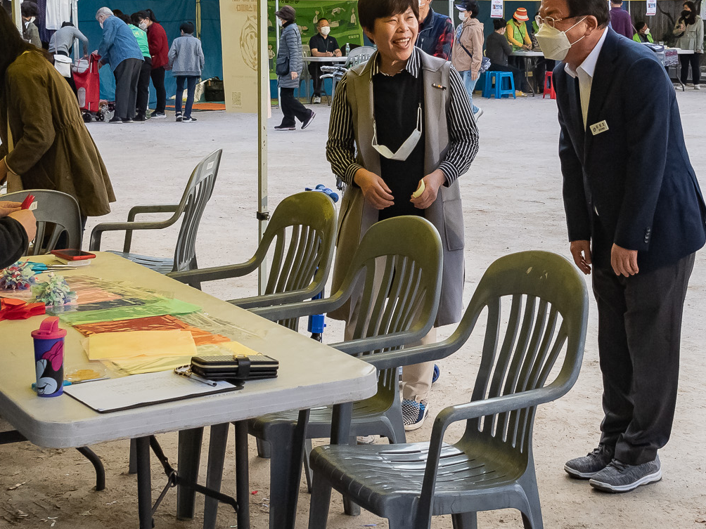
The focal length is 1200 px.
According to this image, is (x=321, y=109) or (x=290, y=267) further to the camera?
(x=321, y=109)

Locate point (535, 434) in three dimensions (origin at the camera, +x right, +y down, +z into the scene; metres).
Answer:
(0.74, 0.68, 4.89)

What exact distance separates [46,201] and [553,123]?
42.0 feet

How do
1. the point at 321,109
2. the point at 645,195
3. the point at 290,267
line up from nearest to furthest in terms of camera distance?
1. the point at 645,195
2. the point at 290,267
3. the point at 321,109

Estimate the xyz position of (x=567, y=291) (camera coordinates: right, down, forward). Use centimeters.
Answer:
(59, 7, 326)

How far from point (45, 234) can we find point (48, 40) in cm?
1530

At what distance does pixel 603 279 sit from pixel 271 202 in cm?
659

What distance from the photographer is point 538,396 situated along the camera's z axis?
313 centimetres

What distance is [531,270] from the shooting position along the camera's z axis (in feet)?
11.3

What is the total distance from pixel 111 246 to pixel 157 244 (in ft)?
1.23

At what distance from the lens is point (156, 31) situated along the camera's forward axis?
1877cm

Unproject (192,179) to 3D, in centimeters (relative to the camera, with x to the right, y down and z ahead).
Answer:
(-75, -40, 566)

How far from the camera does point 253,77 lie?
19.5 feet

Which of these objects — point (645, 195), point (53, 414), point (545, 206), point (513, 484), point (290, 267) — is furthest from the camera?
point (545, 206)

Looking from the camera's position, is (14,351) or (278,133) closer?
(14,351)

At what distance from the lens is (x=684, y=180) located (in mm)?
4016

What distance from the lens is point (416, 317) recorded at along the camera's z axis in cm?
384

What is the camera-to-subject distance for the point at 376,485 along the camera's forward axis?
309 cm

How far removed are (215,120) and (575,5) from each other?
15602 millimetres

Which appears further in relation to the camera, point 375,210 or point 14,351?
point 375,210

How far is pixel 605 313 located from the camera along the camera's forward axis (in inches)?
166

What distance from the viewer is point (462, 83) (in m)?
4.86

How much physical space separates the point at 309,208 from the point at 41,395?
2.01 m
